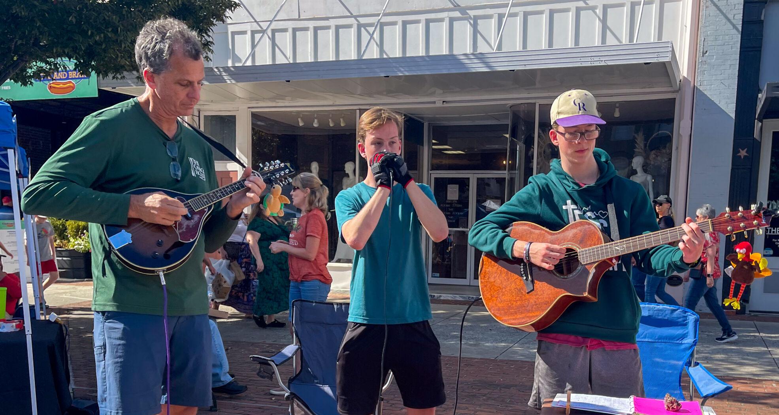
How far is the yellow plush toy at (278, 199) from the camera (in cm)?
260.2
